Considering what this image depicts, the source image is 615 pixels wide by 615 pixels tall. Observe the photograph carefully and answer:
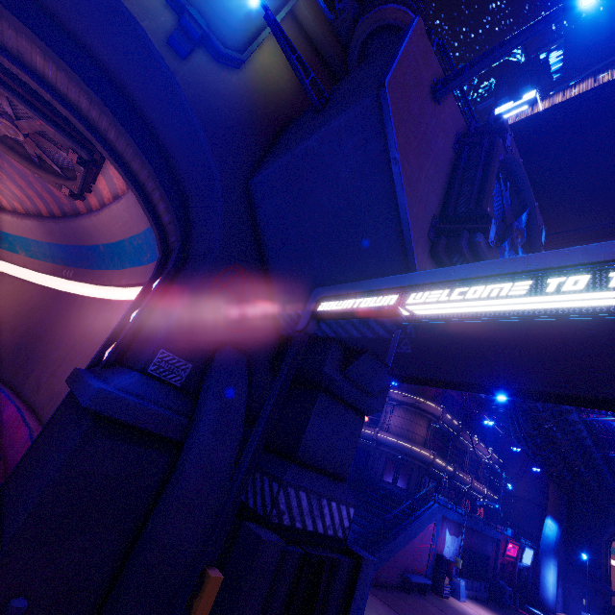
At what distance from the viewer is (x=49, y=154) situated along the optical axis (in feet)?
45.2

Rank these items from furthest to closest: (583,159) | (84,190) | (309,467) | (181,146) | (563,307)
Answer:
1. (583,159)
2. (84,190)
3. (181,146)
4. (309,467)
5. (563,307)

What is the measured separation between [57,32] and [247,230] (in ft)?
24.7

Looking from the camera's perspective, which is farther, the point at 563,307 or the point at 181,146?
the point at 181,146

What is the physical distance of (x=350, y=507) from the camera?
324 inches

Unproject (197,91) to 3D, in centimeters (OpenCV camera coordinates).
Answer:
(-307, -602, 859)

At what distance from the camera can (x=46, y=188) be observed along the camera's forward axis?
18.1 m

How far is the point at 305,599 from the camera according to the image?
6.37 metres

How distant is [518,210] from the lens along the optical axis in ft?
29.0

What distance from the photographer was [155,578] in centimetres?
561

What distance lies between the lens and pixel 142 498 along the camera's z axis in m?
6.70

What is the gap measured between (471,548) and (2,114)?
123 feet

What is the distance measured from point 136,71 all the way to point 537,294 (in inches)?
445

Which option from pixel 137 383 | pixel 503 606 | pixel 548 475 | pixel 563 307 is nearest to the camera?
pixel 563 307

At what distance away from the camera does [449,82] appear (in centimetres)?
706

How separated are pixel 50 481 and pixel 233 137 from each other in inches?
371

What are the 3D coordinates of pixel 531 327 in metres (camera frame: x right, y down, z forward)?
(2.27, 0.20, 3.12)

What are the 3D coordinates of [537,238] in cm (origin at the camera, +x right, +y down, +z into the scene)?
(661, -197, 884)

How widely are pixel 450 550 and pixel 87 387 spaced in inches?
1011

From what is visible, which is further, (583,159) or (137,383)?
(583,159)

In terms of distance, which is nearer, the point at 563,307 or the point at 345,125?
the point at 563,307

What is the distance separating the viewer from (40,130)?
11711mm

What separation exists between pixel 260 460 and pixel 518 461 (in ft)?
159
